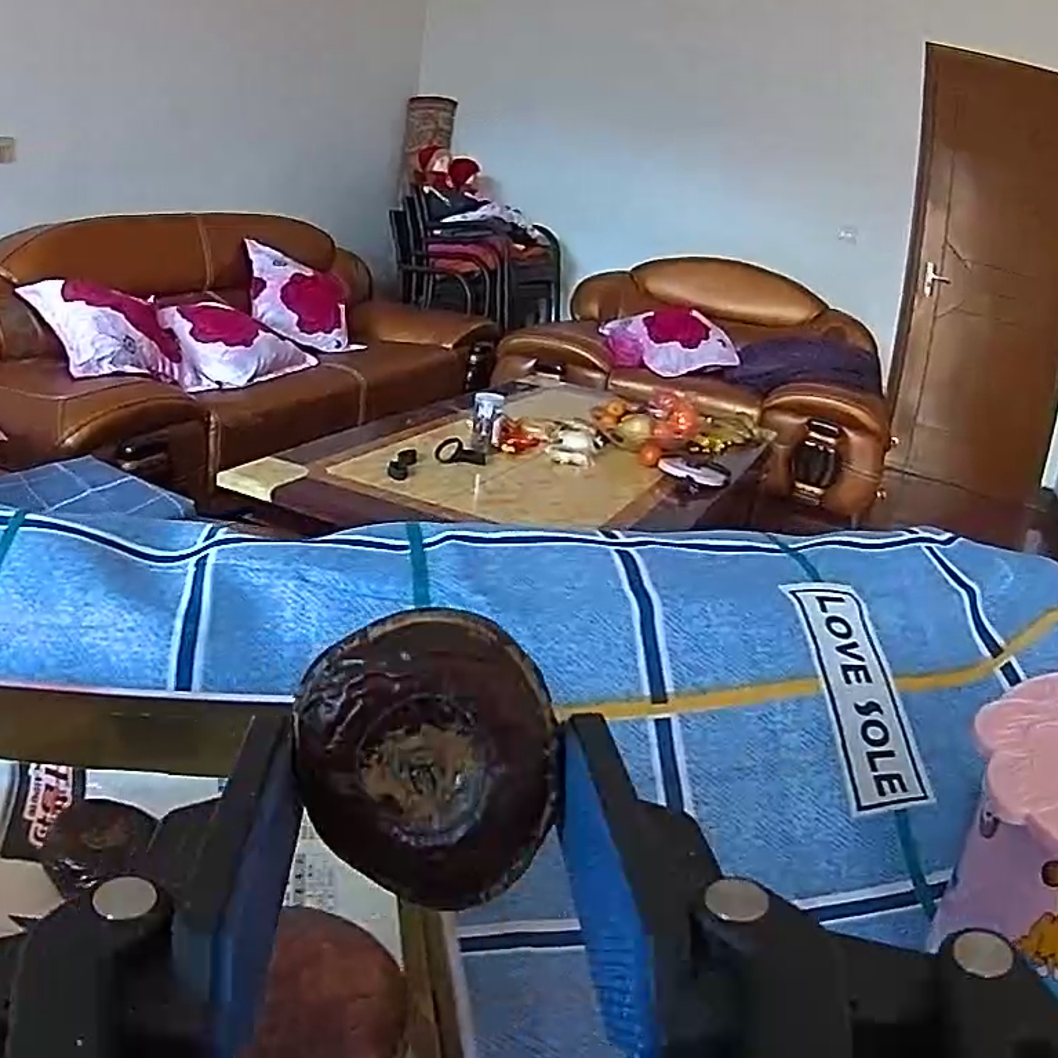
**Question:** If the gripper were directly over the small dark fruit @ (93, 840) but should be over the dark maroon round fruit @ (422, 722), which way should it shift to correct the error, left or right?
**Answer:** right

**Question:** To list the dark maroon round fruit @ (422, 722) after the small dark fruit @ (93, 840) when naming things across the image from one edge to the other, which edge, right or left, do you begin at?
**Answer:** left

**Question:** If a fog effect that thickens with distance were added to this image, which of the dark maroon round fruit @ (422, 722) or the small dark fruit @ (93, 840) would look more washed out?
**Answer:** the small dark fruit

